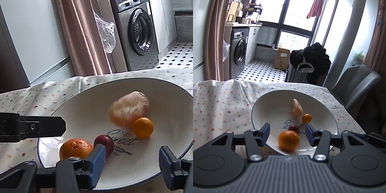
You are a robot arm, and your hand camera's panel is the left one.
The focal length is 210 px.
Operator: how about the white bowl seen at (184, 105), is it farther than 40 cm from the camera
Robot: No
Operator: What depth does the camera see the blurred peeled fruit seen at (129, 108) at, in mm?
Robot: Approximately 268 mm.
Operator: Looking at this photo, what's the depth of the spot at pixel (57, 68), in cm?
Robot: 117.9 cm or so.
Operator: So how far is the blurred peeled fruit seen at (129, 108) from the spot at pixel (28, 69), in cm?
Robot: approx 87.0 cm
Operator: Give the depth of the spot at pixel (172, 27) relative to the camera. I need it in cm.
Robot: Roughly 238.3 cm.
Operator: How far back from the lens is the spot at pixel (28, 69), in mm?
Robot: It's about 1029 mm away.
